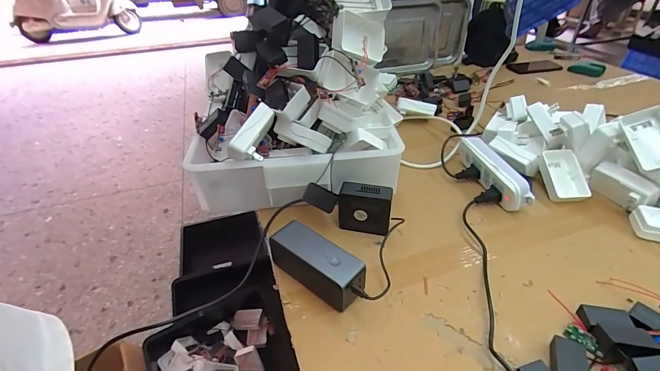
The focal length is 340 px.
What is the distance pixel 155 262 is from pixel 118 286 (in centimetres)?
15.1

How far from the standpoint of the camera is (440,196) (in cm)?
57.7

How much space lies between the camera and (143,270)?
1386mm

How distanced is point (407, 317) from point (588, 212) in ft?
1.191

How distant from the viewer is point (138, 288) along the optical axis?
4.343 ft

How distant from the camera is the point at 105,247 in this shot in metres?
1.459

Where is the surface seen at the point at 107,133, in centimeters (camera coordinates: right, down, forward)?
(-146.1, -34.3, 222.8)

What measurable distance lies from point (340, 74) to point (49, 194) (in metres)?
1.968

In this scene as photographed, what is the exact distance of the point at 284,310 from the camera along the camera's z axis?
421 mm

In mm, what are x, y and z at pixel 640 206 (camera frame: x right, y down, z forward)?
(473, 32, 516)

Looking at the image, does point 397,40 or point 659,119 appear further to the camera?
point 397,40

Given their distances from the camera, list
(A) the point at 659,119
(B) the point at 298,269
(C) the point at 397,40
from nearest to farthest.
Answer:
(B) the point at 298,269
(A) the point at 659,119
(C) the point at 397,40

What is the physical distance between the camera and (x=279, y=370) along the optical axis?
946 mm

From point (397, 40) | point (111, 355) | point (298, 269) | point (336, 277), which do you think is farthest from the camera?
point (397, 40)

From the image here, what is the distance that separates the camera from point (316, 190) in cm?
50.5

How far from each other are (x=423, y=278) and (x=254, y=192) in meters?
0.287

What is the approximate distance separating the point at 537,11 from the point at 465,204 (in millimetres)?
2307

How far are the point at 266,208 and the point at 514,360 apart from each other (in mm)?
398

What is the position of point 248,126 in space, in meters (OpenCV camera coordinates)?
(-0.120, -0.087, 0.497)

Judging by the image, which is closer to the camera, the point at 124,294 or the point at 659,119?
the point at 659,119

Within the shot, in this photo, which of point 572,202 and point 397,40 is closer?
point 572,202

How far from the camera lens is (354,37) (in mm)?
552

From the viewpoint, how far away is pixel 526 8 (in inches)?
83.61
